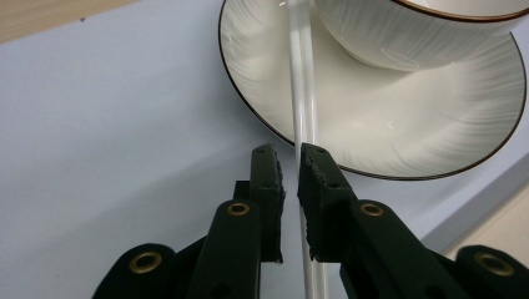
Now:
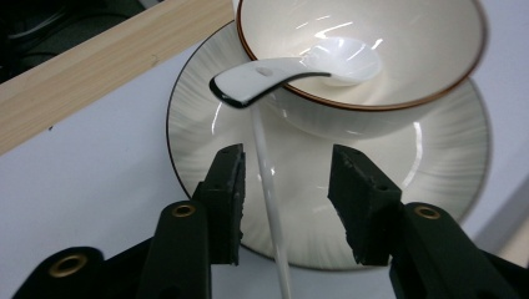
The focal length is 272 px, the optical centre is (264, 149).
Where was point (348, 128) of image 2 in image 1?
[410, 45]
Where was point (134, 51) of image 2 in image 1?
out of view
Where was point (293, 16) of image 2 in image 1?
out of view
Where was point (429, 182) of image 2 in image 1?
[459, 127]
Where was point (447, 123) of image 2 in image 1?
[482, 79]
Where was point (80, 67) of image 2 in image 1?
out of view
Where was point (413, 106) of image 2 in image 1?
[485, 23]
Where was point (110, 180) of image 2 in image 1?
[144, 79]
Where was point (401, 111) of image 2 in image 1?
[472, 26]
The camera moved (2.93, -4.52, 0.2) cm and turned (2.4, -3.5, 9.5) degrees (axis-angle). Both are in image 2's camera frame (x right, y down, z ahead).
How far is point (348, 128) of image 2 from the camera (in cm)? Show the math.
Match in image 1: (410, 45)
Lens distortion: small
Without the rotation = (410, 45) rotated by (-2.4, 3.5, -9.5) degrees = (410, 30)
Disparity in y = 30 - 128 = -98 px
Pixels from centre = 30 - 149 = -119 px
Depth = (focal length * move down - pixels from centre * move ahead) / disparity = (272 * (-4.52) - (-119) * 0.2) / (-98) = (-1229.44 - (-23.8)) / (-98) = -1205.64 / (-98) = 12.3 cm
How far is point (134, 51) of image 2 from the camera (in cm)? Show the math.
Match in image 1: out of view, so can't triangulate
Depth ≈ 24.6 cm
